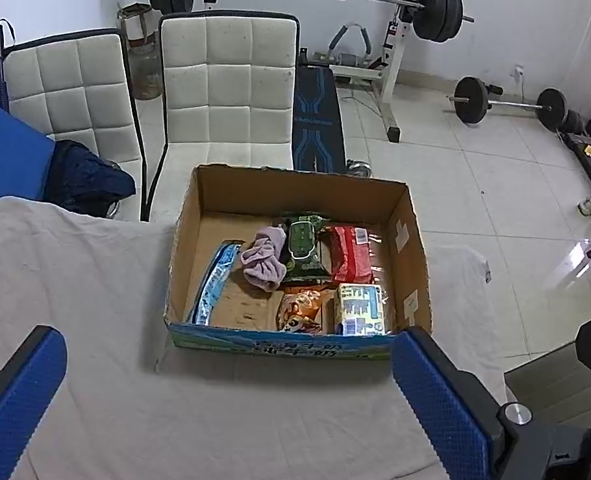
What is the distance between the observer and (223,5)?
5.798 ft

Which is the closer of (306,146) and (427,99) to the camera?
(306,146)

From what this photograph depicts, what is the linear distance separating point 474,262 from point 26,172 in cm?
102.3

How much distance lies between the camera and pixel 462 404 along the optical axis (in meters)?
0.082

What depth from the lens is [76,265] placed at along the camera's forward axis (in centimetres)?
54.1

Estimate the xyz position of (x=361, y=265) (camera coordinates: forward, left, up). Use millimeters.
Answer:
(583, -98, -38)

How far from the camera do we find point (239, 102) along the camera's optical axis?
108.7 cm

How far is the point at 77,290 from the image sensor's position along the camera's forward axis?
519 millimetres

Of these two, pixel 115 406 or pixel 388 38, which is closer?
pixel 115 406

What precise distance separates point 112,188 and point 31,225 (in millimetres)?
423

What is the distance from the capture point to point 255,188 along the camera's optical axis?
59.0 centimetres

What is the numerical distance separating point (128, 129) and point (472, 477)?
1130 mm

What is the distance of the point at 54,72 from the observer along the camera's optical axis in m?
0.836

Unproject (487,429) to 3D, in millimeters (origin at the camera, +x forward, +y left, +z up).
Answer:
(73, -43, -41)

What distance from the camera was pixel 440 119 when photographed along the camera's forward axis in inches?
83.66

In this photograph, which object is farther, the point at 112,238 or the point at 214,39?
the point at 214,39

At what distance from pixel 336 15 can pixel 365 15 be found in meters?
0.158

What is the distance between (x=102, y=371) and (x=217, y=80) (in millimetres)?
844

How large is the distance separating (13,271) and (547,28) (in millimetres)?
2828

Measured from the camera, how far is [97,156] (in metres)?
1.014

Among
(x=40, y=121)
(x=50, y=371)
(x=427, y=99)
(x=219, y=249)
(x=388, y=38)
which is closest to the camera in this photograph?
(x=50, y=371)

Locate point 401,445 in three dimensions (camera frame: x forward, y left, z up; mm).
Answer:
(468, -149, -270)

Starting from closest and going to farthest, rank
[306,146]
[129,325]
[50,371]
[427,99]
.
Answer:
[50,371], [129,325], [306,146], [427,99]
